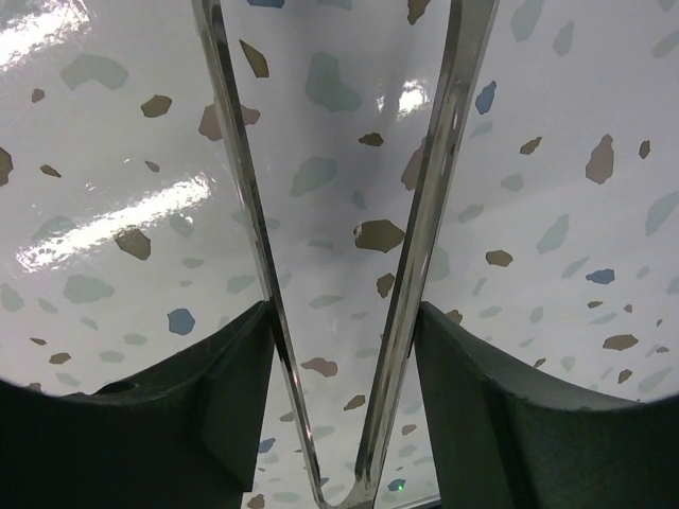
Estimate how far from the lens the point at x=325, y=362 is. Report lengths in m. 0.212 meters from the camera.
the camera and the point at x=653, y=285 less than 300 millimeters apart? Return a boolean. true
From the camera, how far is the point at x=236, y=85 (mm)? That's 136 millimeters.
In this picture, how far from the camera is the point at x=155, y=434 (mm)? 57 millimeters, roughly.
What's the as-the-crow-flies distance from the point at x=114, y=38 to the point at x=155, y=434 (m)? My estimate is 0.121 meters.
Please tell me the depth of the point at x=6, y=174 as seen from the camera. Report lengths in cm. The camera is 14.2 centimeters from the point at x=6, y=174.
